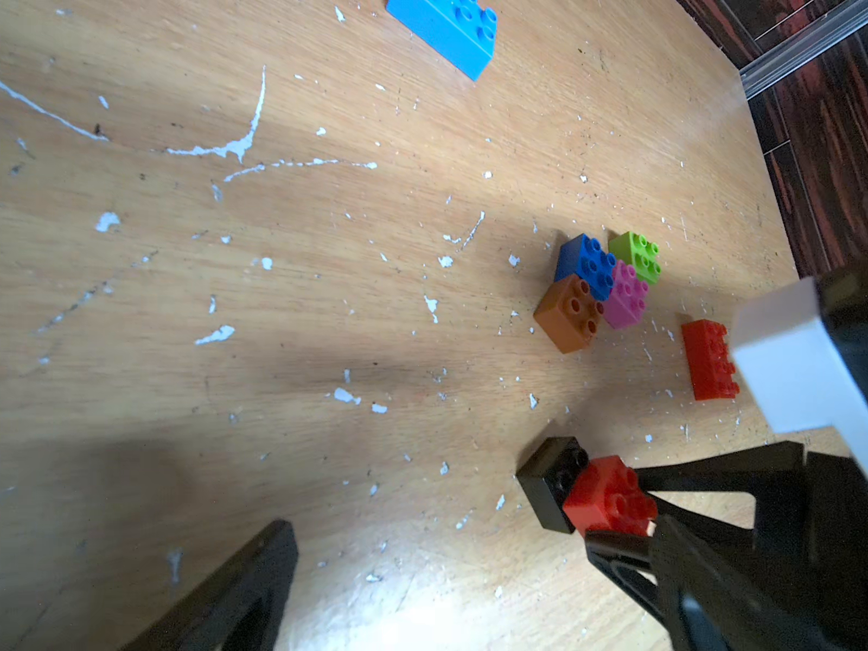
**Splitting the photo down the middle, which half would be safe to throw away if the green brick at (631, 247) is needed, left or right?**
Left.

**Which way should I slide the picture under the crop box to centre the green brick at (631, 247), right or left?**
Left.

